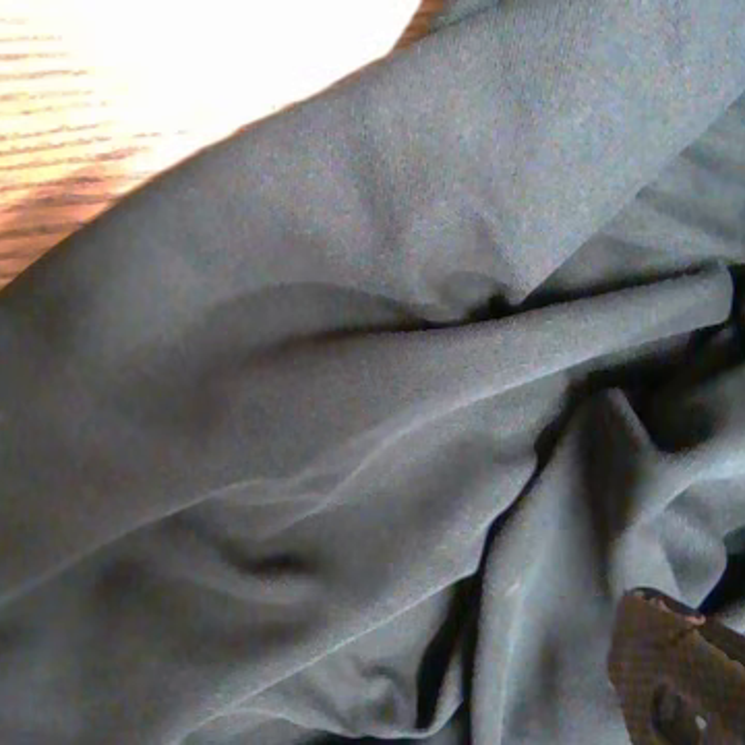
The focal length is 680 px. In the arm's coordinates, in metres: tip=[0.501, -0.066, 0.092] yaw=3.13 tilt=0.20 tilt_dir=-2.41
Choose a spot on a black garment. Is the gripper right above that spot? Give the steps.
Black garment: at (421, 385)
Spot straight below the gripper: (242, 397)
Error right in the picture: about 0.046 m
Error up in the picture: about 0.004 m
Picture right, in the arm's axes = (cos(yaw), sin(yaw)) = (cos(3.13), sin(3.13)) = (-1.000, 0.012)
Picture up, in the arm's axes = (-sin(yaw), cos(yaw)) = (-0.012, -1.000)
Move = error right * picture right + error up * picture up = 0.046 * (-1.000, 0.012) + 0.004 * (-0.012, -1.000) = (-0.046, -0.003) m
Target = tip + move = (0.501, -0.066) + (-0.046, -0.003) = (0.455, -0.069) m
Length of the move = sqrt((-0.046)^2 + (-0.003)^2) = 0.046 m
Lined up (within 0.02 m)? 0.046 >= 0.02, so no
